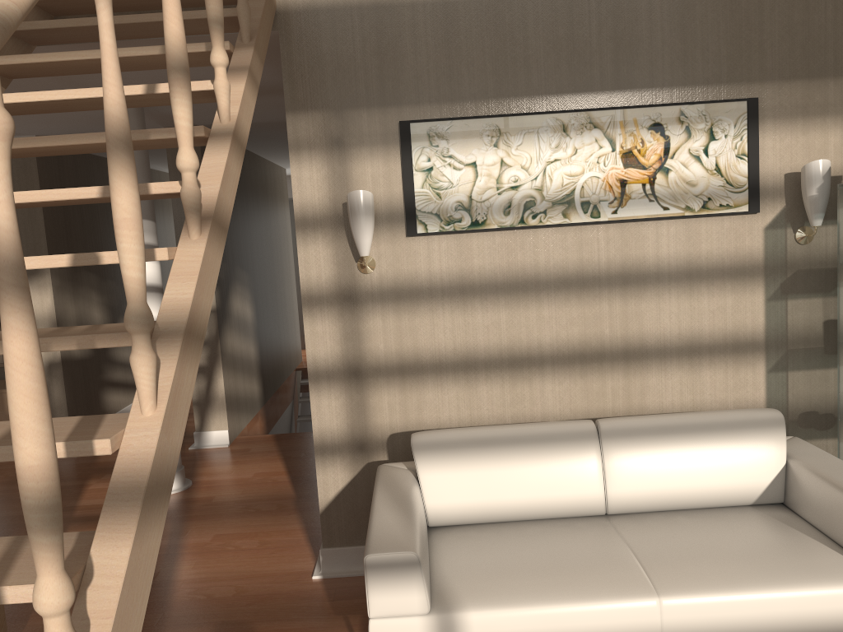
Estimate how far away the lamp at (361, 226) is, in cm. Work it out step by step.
Edges: (359, 190), (364, 273)
True size ~ 35.6 cm
Size in pixels = sqrt((364 - 359)**2 + (273 - 190)**2) = 83 px
Focal length ~ 730 px
Distance from the camera = focal length * true size / size in pixels = 730 * 35.6 / 83 = 313.1 cm
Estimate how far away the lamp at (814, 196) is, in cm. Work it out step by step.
Edges: (817, 159), (809, 243)
True size ~ 35.7 cm
Size in pixels = sqrt((817 - 809)**2 + (243 - 159)**2) = 84 px
Distance from the camera = focal length * true size / size in pixels = 730 * 35.7 / 84 = 310.3 cm
